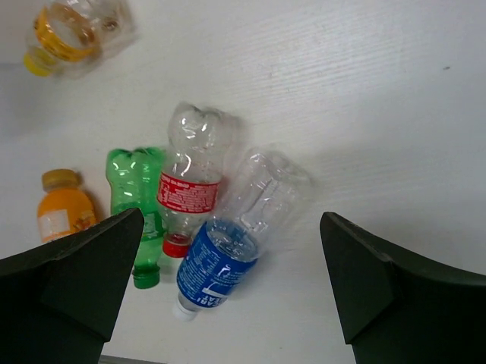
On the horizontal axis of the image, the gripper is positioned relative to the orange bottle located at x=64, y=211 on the right.
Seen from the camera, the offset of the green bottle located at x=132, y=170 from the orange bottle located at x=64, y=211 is 9.1 cm to the right, 4.7 cm up and 2.8 cm back.
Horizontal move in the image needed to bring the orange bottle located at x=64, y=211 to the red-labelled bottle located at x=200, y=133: right.
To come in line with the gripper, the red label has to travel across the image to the right.
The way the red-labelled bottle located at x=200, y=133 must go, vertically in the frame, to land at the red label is down.
